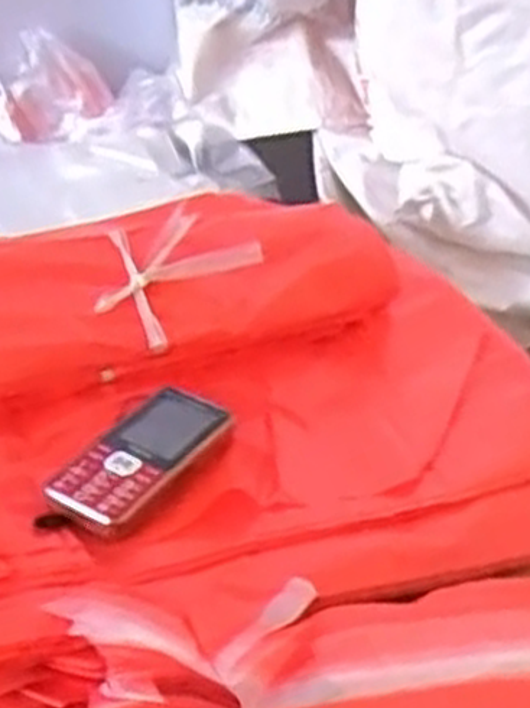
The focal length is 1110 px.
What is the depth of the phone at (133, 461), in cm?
65.0
